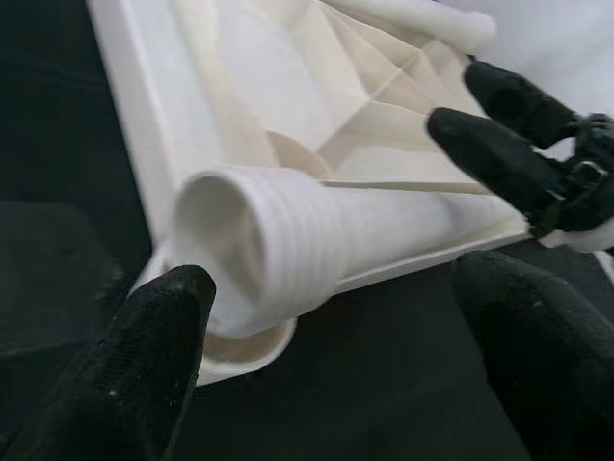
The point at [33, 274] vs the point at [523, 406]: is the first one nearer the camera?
No

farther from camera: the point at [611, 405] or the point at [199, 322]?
point at [199, 322]

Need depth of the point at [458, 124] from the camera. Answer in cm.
20

